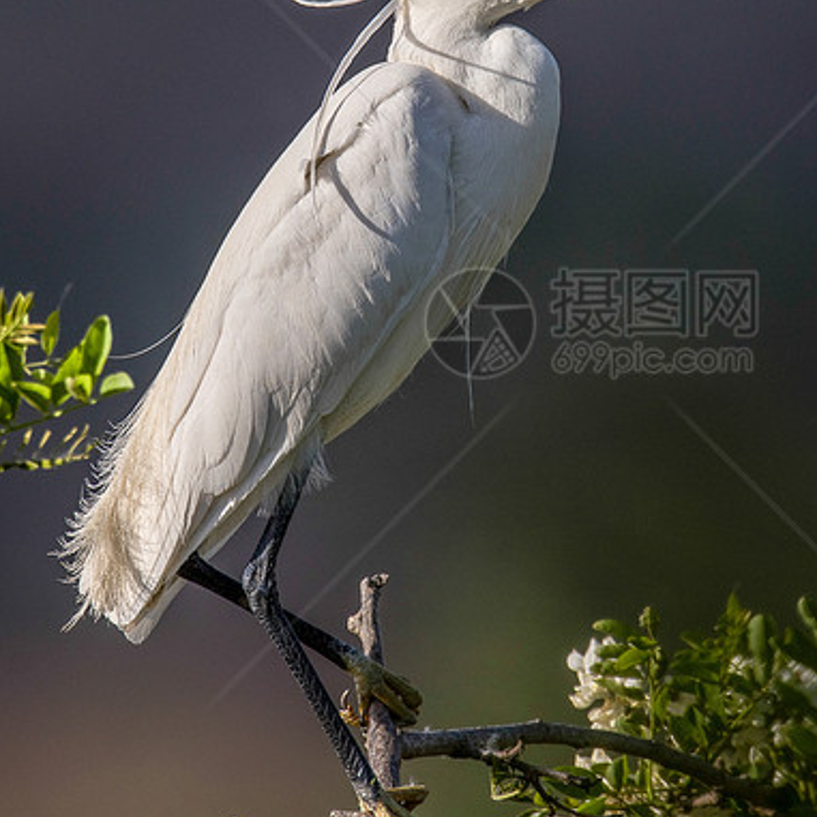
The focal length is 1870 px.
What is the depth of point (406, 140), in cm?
92.0
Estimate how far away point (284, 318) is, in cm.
92.9
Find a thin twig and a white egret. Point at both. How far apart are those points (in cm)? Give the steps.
Thin twig: pixel (586, 740), depth ≈ 71.9 cm
White egret: pixel (339, 290), depth ≈ 92.4 cm
Offset across the image ≈ 21.6 cm
Depth offset = 92.4 - 71.9 = 20.5 cm
Straight-line distance = √(offset across the image² + depth offset²) = √(21.6² + 20.5²) = 29.8 cm
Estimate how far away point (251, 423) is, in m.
0.928
